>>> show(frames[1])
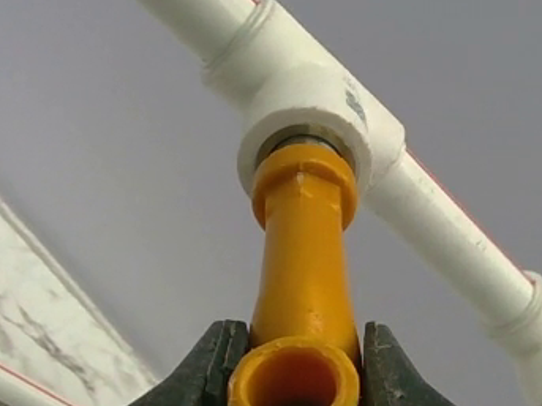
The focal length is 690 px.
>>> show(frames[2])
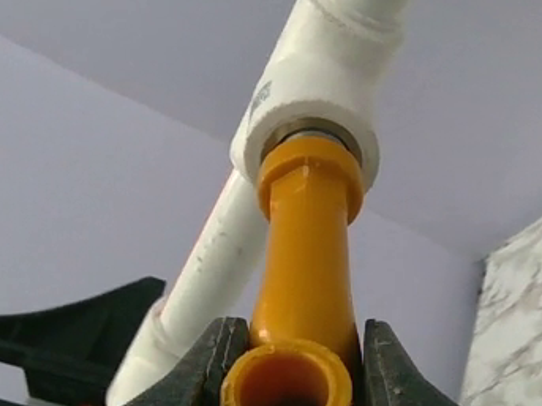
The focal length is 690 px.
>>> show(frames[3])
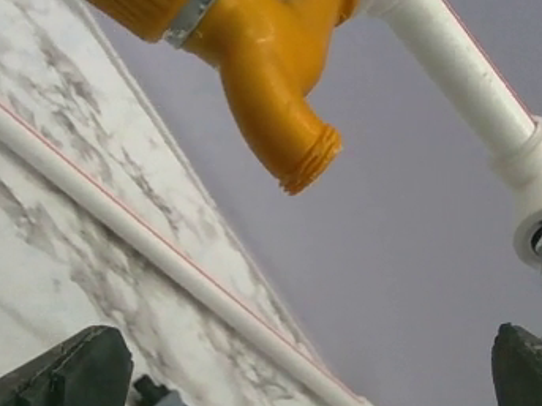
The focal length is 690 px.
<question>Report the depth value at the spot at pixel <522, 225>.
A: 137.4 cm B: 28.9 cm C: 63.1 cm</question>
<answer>B: 28.9 cm</answer>
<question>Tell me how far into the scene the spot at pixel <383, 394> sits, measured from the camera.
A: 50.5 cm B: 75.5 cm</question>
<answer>B: 75.5 cm</answer>
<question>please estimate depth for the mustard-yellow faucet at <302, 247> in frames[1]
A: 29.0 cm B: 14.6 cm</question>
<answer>B: 14.6 cm</answer>
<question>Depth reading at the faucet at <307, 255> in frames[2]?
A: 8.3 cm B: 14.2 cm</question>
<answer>B: 14.2 cm</answer>
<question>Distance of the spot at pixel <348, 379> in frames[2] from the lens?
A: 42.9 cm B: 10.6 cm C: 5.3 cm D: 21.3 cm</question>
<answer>B: 10.6 cm</answer>
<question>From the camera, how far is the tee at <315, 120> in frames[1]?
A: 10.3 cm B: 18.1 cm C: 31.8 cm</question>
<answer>B: 18.1 cm</answer>
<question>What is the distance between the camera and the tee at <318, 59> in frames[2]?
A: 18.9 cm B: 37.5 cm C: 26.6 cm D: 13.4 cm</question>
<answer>A: 18.9 cm</answer>
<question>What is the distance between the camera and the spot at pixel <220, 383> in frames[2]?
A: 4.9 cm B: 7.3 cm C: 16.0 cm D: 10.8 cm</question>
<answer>D: 10.8 cm</answer>
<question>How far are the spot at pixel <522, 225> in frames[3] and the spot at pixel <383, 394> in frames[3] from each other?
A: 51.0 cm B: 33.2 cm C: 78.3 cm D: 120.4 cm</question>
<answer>A: 51.0 cm</answer>
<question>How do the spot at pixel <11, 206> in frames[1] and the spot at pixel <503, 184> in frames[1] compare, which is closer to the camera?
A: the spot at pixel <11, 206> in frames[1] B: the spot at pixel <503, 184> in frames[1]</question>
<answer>B: the spot at pixel <503, 184> in frames[1]</answer>
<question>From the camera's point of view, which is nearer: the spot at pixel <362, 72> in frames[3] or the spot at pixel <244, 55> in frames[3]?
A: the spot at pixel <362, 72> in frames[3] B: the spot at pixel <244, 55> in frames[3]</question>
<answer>B: the spot at pixel <244, 55> in frames[3]</answer>
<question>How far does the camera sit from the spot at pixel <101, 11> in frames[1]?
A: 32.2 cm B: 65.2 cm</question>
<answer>B: 65.2 cm</answer>
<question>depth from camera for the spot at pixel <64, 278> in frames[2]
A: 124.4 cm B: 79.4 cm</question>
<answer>B: 79.4 cm</answer>
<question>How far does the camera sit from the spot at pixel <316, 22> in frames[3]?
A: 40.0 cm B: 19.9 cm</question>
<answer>B: 19.9 cm</answer>
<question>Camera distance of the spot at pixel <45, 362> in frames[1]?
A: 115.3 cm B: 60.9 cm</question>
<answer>B: 60.9 cm</answer>
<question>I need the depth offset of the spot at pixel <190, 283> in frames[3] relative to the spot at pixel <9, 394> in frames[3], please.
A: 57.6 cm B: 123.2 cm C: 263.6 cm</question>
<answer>A: 57.6 cm</answer>
